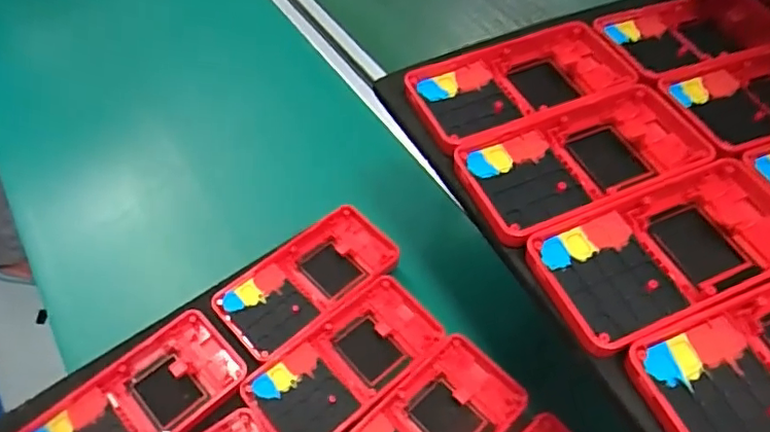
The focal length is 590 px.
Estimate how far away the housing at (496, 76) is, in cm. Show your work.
Opposite edges: (418, 117), (606, 44)
True size ≈ 11.7 cm
Size in pixels = √((606 − 418)² + (117 − 44)²) = 202 px
Depth = focal length × true size ÷ size in pixels = 590 × 11.7 ÷ 202 = 34.2 cm
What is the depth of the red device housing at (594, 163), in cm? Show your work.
Opposite edges: (474, 204), (676, 112)
True size ≈ 11.5 cm
Size in pixels = √((676 − 474)² + (204 − 112)²) = 222 px
Depth = focal length × true size ÷ size in pixels = 590 × 11.5 ÷ 222 = 30.6 cm
